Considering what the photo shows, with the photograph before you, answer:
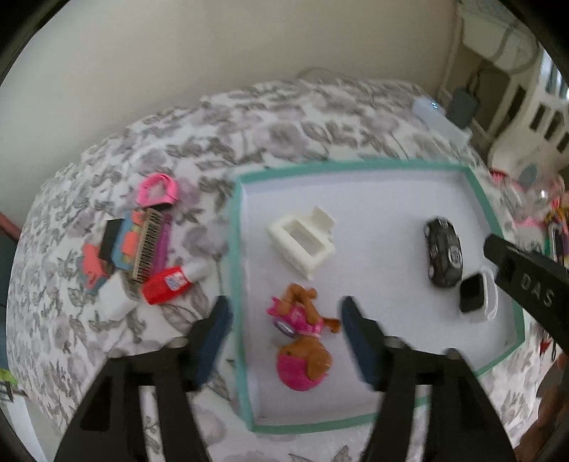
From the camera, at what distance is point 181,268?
0.628 ft

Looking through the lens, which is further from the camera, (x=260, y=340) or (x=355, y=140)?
(x=355, y=140)

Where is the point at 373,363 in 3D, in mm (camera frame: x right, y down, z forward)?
(33, 44, 67)

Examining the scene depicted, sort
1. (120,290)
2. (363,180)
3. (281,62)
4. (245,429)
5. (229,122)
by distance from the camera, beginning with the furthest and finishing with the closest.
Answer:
(281,62) → (229,122) → (363,180) → (120,290) → (245,429)

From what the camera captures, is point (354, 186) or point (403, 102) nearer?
point (354, 186)

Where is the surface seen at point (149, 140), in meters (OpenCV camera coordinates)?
(-0.256, -0.198, 0.325)

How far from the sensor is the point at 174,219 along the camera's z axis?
23.9cm

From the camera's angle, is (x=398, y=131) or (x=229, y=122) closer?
(x=398, y=131)

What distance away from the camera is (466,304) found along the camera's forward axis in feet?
0.49

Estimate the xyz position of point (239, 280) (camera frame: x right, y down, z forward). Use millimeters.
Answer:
(-37, 30, 178)

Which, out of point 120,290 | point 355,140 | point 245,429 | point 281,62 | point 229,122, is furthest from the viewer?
point 281,62

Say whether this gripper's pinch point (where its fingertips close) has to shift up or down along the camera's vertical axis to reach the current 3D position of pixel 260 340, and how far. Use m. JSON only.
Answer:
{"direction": "down", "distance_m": 0.048}

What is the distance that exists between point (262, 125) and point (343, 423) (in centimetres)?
36.5

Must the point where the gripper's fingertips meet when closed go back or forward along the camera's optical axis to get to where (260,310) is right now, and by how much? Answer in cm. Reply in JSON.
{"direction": "forward", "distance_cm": 5.5}

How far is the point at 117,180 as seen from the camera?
28.9cm

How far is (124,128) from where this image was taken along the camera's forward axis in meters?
0.38

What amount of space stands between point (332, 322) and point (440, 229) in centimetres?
14.2

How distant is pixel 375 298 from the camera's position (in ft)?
0.59

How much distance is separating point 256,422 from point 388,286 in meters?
0.17

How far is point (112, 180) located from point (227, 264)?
298mm

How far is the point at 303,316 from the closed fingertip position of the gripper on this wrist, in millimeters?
36

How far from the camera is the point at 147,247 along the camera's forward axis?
0.20 m

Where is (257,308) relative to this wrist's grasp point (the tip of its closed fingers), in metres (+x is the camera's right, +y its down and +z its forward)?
(-0.023, 0.022, 0.056)

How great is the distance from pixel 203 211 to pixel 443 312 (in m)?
0.28

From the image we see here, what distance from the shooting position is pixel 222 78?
0.36 metres

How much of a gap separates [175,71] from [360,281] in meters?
0.53

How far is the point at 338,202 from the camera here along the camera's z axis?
0.728 feet
